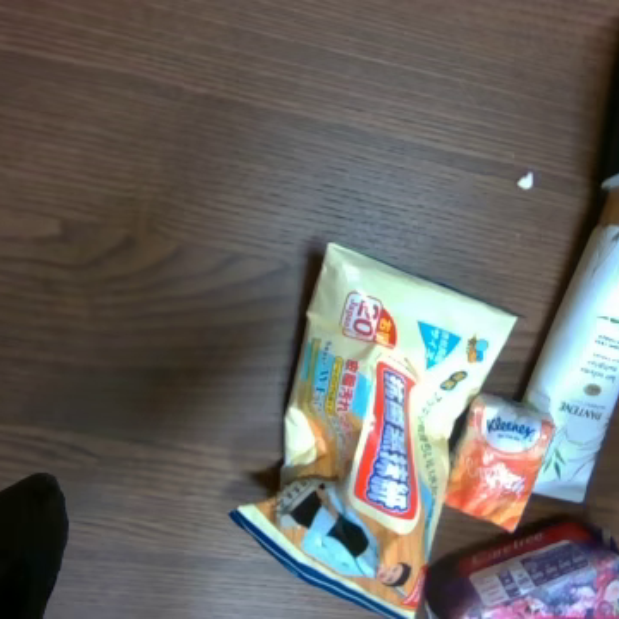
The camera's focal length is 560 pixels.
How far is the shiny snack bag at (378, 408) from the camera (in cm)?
32.7
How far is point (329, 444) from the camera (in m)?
0.329
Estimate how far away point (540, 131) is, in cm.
37.2
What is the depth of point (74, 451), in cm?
33.5
